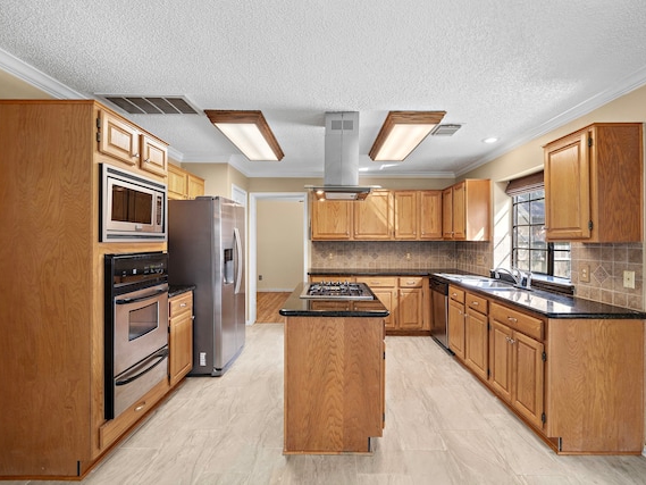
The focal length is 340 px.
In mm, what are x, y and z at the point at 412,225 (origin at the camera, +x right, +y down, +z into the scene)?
(1386, -262, 5287)

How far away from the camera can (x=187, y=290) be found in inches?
130

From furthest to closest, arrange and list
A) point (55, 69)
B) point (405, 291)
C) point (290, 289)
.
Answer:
point (290, 289)
point (405, 291)
point (55, 69)

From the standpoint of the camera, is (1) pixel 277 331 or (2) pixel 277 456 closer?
(2) pixel 277 456

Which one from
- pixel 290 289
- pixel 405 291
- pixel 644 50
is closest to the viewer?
pixel 644 50

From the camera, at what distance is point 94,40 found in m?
1.93

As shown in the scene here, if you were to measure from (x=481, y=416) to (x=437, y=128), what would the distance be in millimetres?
2559

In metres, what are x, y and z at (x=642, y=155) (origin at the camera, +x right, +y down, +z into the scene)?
(2.07, -0.57, 2.19)

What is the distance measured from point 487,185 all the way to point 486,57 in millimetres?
2592

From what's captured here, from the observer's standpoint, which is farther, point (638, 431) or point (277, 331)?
point (277, 331)

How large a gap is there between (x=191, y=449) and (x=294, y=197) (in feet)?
13.6

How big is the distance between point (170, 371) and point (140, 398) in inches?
21.2

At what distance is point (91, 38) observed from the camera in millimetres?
1908

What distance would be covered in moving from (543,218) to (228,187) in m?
3.77

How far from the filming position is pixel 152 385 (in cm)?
261

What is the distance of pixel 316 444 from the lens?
2.23 m

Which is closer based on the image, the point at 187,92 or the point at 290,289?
the point at 187,92

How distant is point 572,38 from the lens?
181 centimetres

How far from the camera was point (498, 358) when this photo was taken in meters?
2.88

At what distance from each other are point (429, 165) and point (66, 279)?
4.48m

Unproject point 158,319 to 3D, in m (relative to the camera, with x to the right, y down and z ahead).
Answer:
(-1.26, 0.59, 2.68)

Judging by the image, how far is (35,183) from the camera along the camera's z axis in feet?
6.66

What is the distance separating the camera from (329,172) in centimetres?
309
